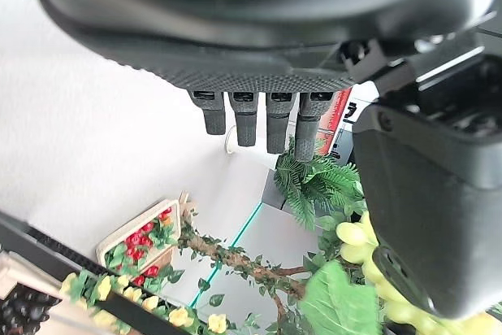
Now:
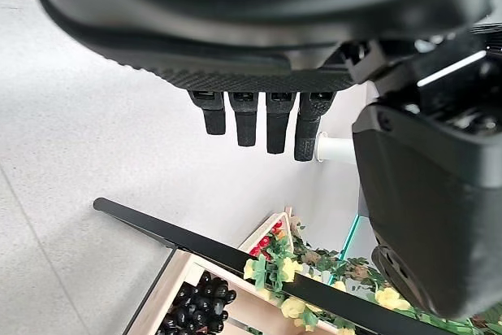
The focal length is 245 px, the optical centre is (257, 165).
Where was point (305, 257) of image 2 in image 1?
[191, 242]
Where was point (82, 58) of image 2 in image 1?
out of view
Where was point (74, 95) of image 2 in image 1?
out of view
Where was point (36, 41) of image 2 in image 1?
out of view
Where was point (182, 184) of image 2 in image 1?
[47, 164]
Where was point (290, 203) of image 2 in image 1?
[188, 190]
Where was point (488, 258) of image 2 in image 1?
on the gripper
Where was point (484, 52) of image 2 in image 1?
on the gripper
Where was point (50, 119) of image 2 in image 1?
out of view
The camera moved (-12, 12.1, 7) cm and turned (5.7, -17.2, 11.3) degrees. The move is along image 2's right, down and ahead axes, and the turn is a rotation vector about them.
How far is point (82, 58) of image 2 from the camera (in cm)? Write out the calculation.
In image 1: out of view, so can't triangulate
Depth ≈ 54.7 cm
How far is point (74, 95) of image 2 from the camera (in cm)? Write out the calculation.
In image 1: out of view, so can't triangulate
Depth ≈ 54.3 cm
